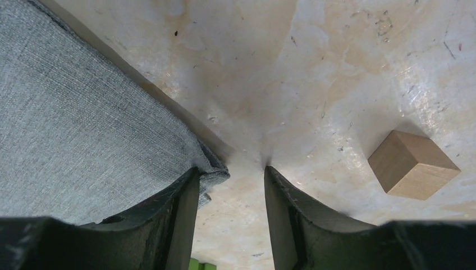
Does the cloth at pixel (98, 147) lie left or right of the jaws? left
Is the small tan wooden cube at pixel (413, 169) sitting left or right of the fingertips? right
